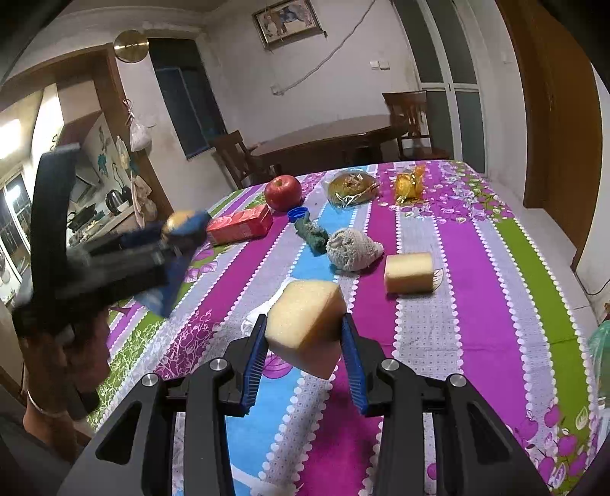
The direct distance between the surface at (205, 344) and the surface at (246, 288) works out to 95 millimetres.
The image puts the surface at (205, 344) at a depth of 243 millimetres.
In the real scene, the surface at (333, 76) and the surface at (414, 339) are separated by 2436 millimetres, point to point.
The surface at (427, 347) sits 168 millimetres from the camera.
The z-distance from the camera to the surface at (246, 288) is 307 millimetres.
